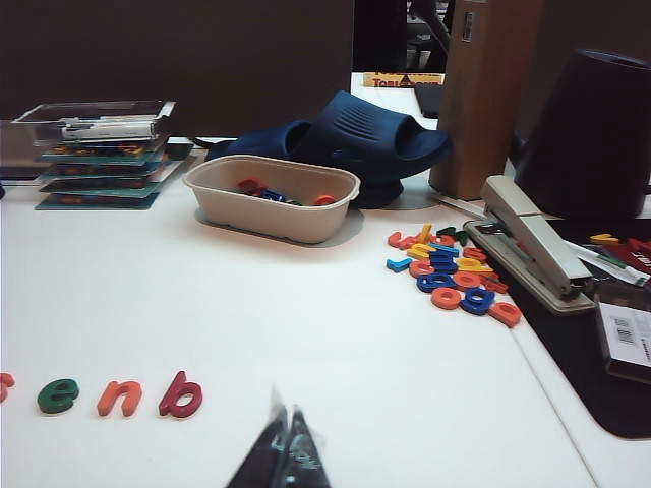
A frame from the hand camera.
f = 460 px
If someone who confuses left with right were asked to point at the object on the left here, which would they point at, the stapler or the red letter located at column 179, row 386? The stapler
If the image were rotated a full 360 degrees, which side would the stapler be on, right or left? Right
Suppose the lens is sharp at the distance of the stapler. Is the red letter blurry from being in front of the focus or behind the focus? In front of the focus
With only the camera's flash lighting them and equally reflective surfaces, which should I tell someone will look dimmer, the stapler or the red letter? The stapler
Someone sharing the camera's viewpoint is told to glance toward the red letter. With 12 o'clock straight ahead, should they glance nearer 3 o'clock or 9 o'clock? 9 o'clock
